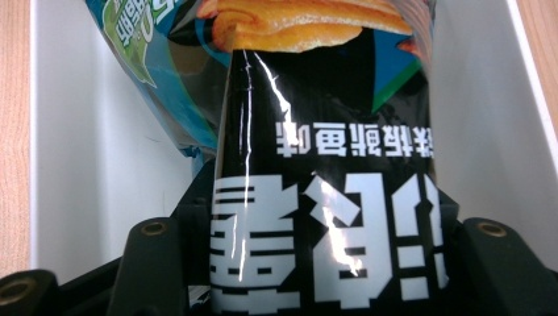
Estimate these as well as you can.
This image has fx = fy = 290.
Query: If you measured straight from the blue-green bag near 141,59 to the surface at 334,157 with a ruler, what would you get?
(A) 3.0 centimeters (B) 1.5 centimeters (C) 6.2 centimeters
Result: C
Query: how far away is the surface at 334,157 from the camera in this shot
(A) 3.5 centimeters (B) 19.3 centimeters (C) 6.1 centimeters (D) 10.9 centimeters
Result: C
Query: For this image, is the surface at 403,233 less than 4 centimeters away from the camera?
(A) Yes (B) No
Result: B
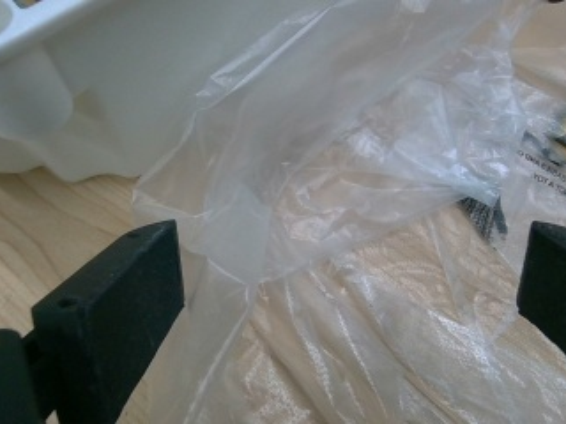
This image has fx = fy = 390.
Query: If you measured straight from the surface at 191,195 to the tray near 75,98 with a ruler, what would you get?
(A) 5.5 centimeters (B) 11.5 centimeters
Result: A
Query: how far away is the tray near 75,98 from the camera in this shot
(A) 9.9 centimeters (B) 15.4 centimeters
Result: A
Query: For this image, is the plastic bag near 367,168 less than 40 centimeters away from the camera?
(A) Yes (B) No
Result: A
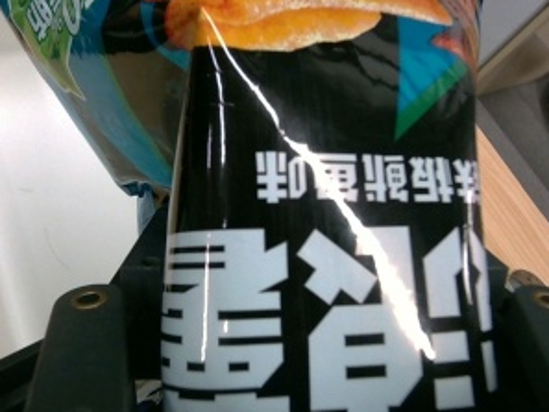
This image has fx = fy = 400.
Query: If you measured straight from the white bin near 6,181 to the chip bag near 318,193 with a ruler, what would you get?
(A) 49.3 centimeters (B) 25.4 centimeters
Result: B
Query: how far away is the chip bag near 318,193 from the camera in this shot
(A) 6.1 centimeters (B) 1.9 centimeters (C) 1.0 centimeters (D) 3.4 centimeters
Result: A
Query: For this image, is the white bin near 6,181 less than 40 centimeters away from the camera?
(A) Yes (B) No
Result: A
